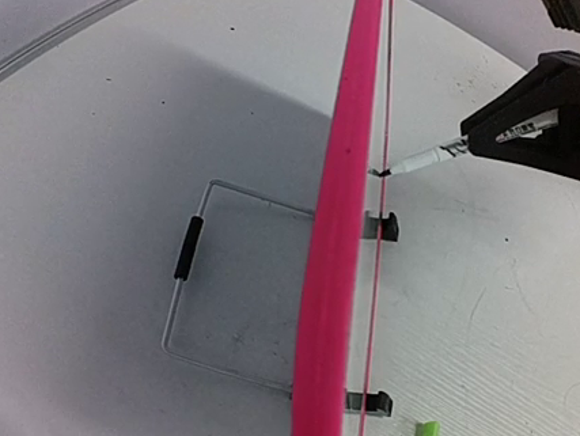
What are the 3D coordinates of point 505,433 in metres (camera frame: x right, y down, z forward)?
(0.175, 0.178, 0.322)

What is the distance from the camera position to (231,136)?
44.0cm

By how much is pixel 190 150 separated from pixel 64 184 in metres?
0.12

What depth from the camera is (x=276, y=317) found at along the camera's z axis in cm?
34.8

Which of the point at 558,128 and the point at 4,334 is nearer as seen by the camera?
the point at 558,128

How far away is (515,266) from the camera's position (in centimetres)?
41.7

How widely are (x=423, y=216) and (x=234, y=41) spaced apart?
11.86 inches

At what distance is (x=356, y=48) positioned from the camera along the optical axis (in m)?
0.08

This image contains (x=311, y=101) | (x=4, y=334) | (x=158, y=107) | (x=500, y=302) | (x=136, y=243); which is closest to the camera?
(x=4, y=334)

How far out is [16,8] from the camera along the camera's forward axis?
0.44 m

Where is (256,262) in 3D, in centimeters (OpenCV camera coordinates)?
(-2.7, 3.6, 37.1)

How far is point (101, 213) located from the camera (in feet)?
1.21

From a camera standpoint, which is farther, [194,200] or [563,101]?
[194,200]

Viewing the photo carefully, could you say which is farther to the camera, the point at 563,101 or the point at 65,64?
the point at 65,64

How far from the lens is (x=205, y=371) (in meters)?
0.32

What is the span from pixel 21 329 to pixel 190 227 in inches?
6.23

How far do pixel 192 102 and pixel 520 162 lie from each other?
328 mm

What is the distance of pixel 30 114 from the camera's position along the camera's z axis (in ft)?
1.35

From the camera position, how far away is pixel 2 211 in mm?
350

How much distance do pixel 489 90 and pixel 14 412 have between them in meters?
0.64

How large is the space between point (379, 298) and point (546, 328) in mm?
175

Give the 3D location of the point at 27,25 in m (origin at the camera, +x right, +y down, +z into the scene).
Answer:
(-0.322, -0.234, 0.471)

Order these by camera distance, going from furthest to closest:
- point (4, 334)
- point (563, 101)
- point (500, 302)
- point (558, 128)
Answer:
point (500, 302), point (4, 334), point (558, 128), point (563, 101)
